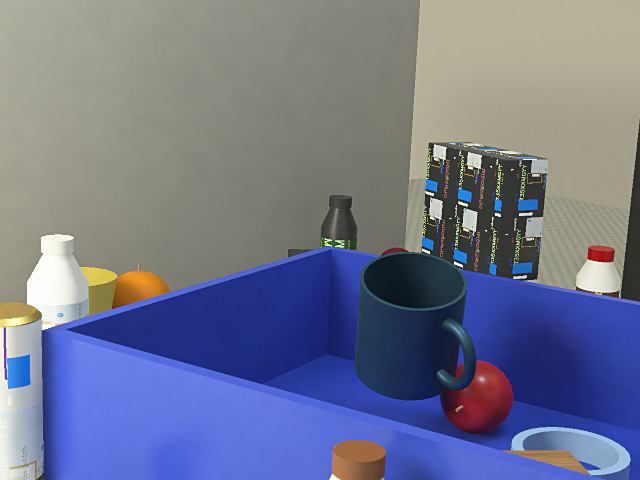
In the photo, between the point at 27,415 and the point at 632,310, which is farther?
the point at 632,310

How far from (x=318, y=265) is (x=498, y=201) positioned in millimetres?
243

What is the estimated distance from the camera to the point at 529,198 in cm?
116.7

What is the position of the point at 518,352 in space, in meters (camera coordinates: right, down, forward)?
(0.191, 0.108, 0.967)

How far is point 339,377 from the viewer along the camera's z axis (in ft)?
3.35

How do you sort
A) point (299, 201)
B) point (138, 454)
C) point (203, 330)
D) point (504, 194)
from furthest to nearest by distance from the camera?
1. point (299, 201)
2. point (504, 194)
3. point (203, 330)
4. point (138, 454)

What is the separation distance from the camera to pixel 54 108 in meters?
1.15

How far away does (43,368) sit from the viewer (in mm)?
757

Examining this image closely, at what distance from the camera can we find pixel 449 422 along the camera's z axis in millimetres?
916

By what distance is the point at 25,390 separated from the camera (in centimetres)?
74.2

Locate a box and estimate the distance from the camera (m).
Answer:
(484, 209), 1.181 m

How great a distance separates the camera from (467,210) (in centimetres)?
121.2

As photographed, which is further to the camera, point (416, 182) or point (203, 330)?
point (416, 182)

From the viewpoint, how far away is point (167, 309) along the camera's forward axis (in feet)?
2.80

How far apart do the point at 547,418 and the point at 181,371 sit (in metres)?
0.41

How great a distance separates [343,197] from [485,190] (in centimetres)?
21.5

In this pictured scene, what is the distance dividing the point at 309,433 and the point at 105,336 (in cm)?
23.6

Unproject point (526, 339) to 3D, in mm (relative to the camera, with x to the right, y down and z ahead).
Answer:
(197, 95, 960)
